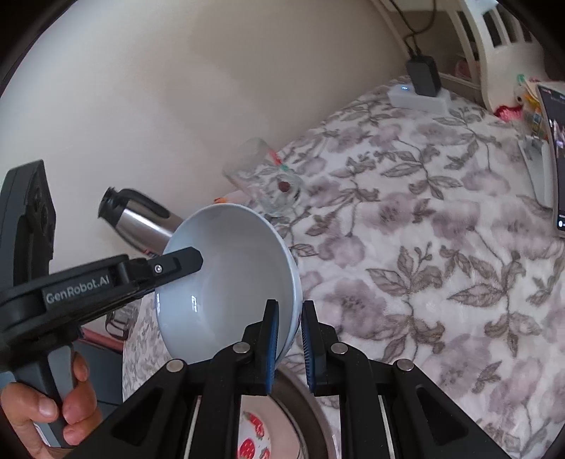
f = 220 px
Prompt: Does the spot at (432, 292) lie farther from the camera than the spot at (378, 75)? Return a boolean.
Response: False

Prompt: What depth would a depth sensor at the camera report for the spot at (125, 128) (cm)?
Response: 35.1

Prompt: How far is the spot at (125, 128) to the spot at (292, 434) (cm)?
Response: 63.6

